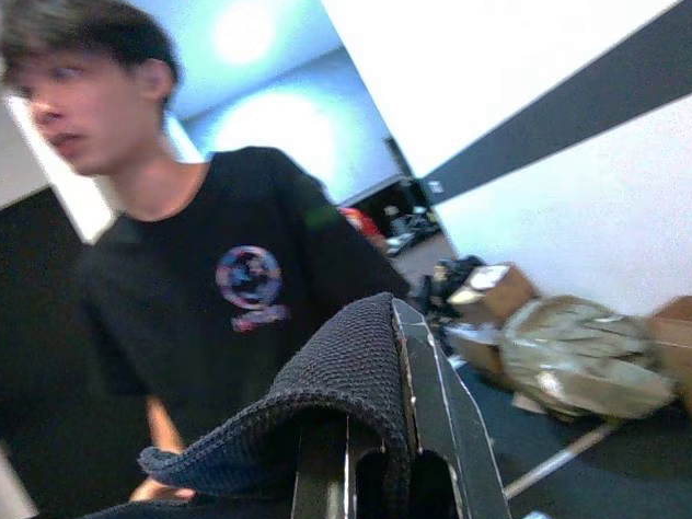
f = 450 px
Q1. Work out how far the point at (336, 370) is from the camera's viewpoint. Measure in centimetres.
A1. It's 7.0 centimetres away.

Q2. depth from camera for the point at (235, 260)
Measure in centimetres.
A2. Looks like 69.6 centimetres.

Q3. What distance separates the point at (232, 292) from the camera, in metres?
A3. Close to 0.699 metres.

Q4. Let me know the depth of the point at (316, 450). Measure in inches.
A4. Around 2.5 inches.

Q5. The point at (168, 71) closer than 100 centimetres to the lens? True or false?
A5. true

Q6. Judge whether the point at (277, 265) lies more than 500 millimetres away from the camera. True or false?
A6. true

